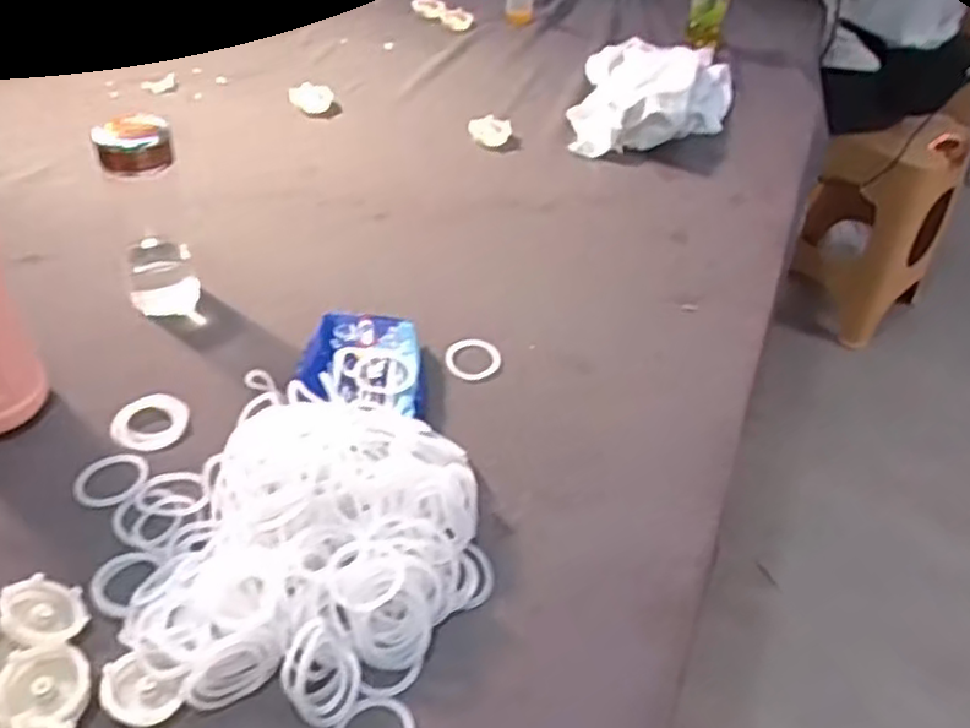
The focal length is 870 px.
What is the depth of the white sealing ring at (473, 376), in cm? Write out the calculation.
Edge pixels: (444, 360), (502, 360)
Actual size ≈ 6.1 cm
Size in pixels = 502 − 444 = 58 px
Distance from the camera = focal length × actual size ÷ size in pixels = 870 × 6.1 ÷ 58 = 91.5 cm
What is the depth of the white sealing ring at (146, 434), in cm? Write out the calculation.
Edge pixels: (110, 422), (189, 422)
Actual size ≈ 7.3 cm
Size in pixels = 189 − 110 = 79 px
Distance from the camera = focal length × actual size ÷ size in pixels = 870 × 7.3 ÷ 79 = 80.4 cm
